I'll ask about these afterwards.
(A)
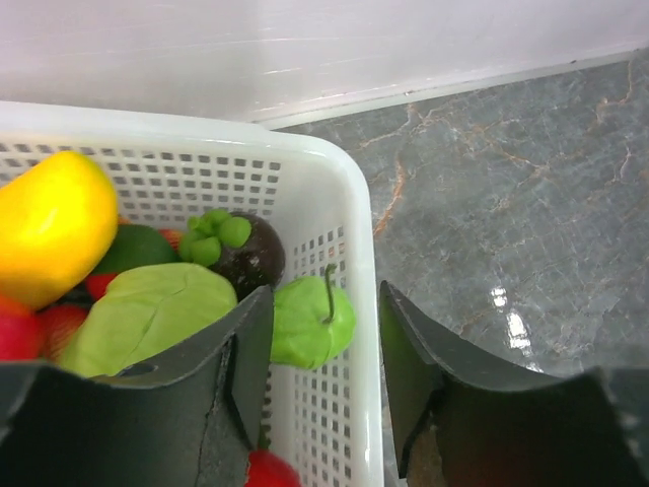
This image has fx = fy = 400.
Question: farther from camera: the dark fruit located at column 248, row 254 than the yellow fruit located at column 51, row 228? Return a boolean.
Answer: true

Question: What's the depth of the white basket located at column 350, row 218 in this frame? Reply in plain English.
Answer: About 23.3 centimeters.

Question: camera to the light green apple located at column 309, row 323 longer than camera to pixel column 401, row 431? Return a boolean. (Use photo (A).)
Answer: true

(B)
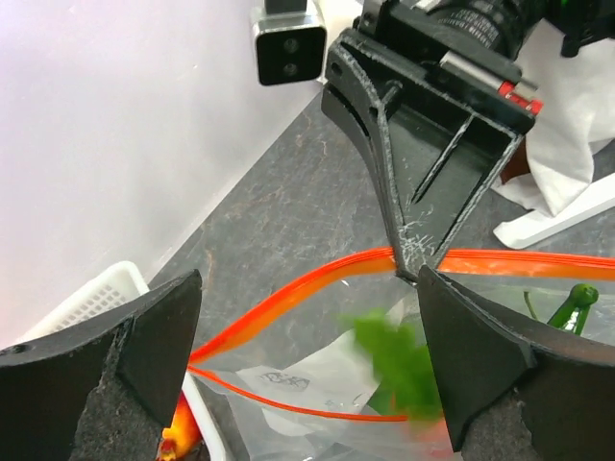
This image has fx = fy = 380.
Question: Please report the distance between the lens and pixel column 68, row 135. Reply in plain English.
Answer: 49.7 centimeters from the camera.

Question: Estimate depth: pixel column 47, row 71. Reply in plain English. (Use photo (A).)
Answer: Around 22.1 centimeters.

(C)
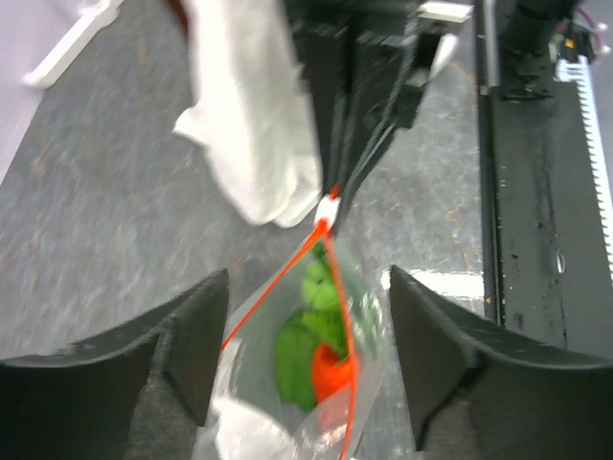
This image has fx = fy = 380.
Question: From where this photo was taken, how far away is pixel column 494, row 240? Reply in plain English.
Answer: Pixel column 494, row 240 sits about 44.6 centimeters away.

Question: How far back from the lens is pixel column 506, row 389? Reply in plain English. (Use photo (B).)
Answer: Pixel column 506, row 389 sits about 8.1 centimeters away.

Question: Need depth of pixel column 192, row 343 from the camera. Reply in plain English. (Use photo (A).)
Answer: 9.1 centimeters or so.

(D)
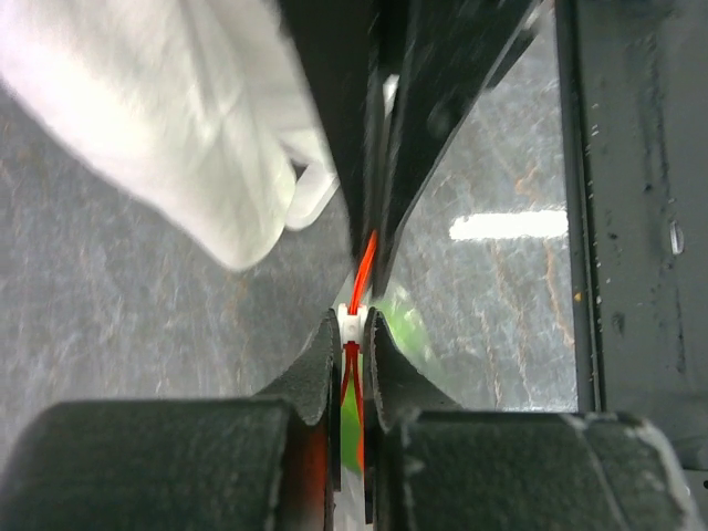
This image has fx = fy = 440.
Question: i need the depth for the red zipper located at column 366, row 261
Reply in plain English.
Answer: About 13.9 centimeters.

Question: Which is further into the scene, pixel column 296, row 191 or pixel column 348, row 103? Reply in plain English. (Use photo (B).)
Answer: My answer is pixel column 296, row 191.

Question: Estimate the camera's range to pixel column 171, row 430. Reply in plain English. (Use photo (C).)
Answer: 8.8 centimeters, roughly.

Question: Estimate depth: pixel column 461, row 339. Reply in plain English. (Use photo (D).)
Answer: Looks like 37.6 centimeters.

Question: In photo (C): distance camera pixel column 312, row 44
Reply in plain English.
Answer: Roughly 16.1 centimeters from the viewpoint.

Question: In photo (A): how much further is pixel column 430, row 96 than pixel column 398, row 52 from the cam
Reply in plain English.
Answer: Looks like 6.5 centimeters.

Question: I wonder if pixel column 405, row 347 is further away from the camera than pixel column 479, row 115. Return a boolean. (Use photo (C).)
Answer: false

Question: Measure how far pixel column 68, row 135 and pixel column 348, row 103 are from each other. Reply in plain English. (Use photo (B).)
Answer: Around 45.8 centimeters.

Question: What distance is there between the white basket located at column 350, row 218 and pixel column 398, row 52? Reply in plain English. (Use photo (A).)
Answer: approx 17.5 centimeters

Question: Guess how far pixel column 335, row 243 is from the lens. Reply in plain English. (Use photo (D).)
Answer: That's 40.6 centimeters.

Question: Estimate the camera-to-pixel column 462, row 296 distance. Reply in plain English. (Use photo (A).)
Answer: Roughly 35.5 centimeters.

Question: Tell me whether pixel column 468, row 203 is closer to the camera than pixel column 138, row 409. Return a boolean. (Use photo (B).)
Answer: false

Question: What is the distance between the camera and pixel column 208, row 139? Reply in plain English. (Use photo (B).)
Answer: Around 65.1 centimeters.

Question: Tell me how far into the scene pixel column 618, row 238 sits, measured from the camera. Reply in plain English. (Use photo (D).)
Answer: The depth is 36.6 centimeters.

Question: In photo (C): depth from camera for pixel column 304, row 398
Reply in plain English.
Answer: Depth: 38.2 centimeters.

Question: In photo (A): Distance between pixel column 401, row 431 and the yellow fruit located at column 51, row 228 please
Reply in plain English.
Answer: approx 19.6 centimeters

